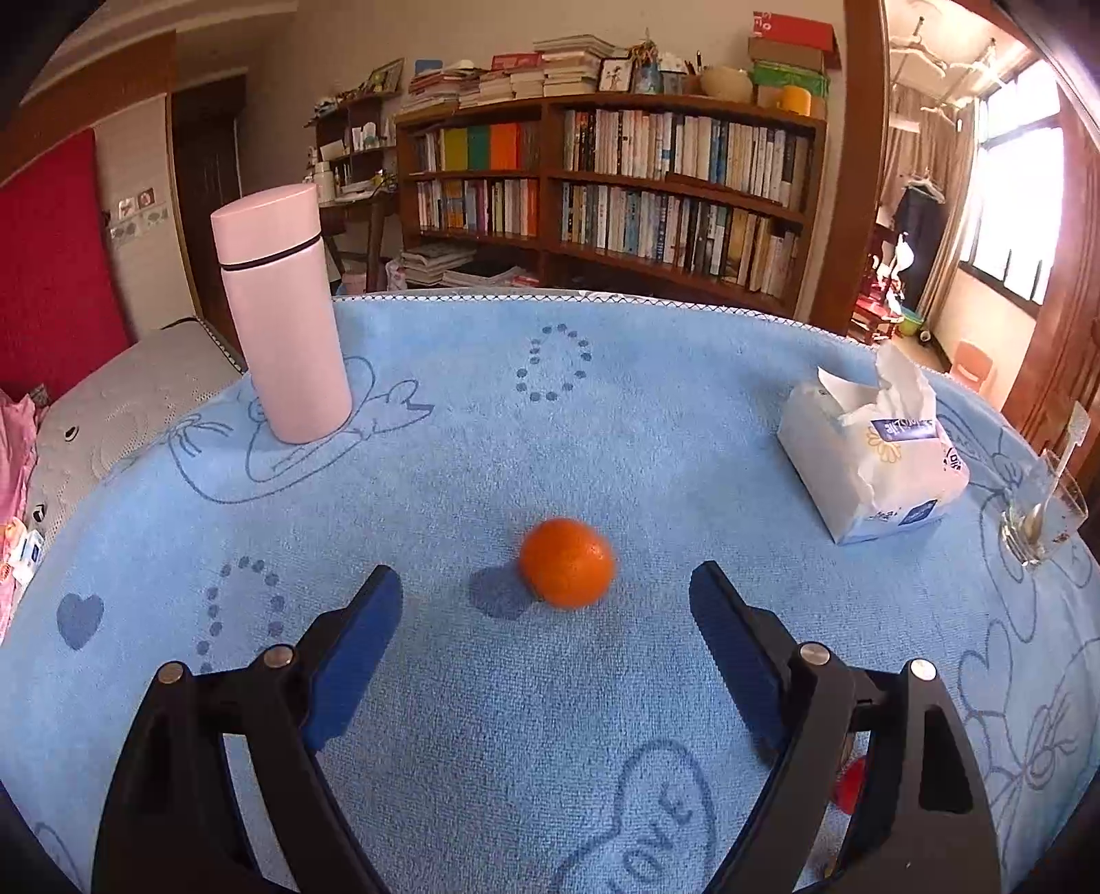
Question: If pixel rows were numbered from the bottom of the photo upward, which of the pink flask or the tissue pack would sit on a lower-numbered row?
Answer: the tissue pack

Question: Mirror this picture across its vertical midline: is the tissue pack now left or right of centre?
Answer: left

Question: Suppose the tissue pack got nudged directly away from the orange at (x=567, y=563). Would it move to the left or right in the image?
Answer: right

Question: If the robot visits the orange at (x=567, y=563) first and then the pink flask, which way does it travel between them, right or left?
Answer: left

